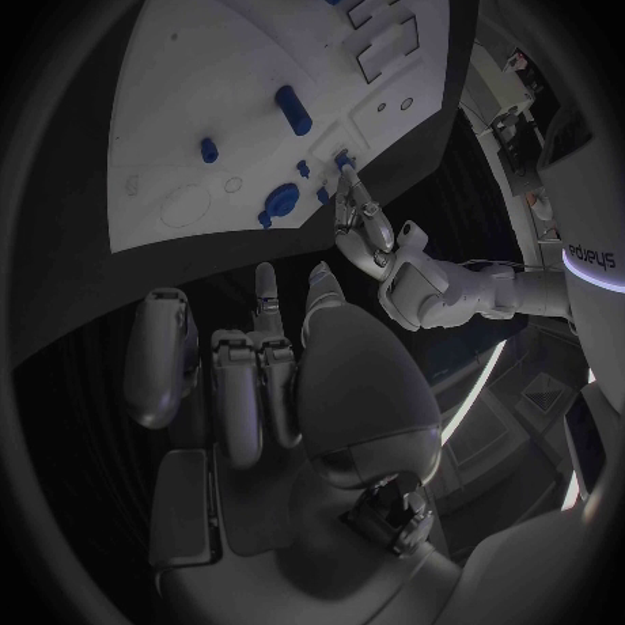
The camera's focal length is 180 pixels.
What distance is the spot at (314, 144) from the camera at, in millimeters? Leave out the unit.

204

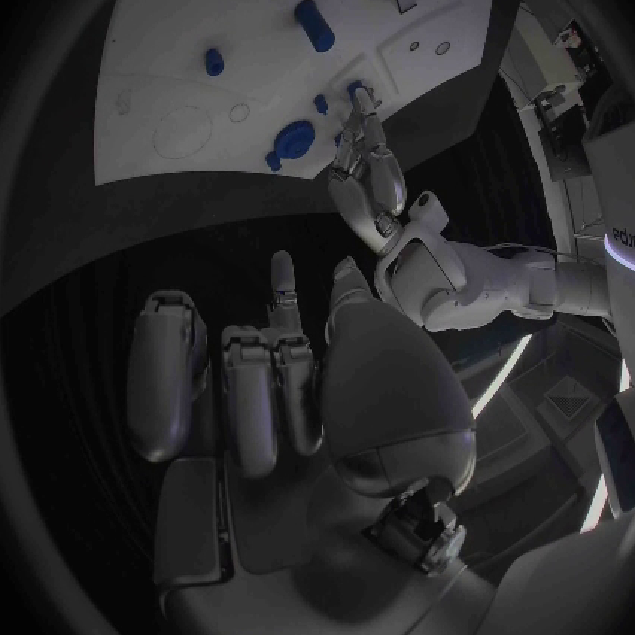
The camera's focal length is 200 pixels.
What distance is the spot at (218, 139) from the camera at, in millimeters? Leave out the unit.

179

